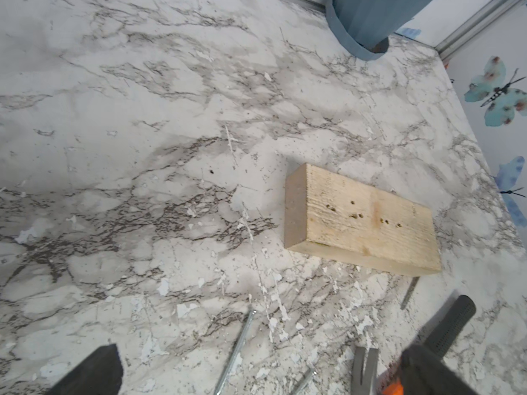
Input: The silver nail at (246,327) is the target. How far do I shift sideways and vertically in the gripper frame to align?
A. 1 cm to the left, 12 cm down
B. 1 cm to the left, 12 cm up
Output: A
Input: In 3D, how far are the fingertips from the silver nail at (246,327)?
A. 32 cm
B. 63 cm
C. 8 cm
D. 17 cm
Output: D
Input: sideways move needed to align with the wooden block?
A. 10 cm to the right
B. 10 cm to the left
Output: A
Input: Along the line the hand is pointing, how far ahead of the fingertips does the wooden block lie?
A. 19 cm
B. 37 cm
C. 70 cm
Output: A
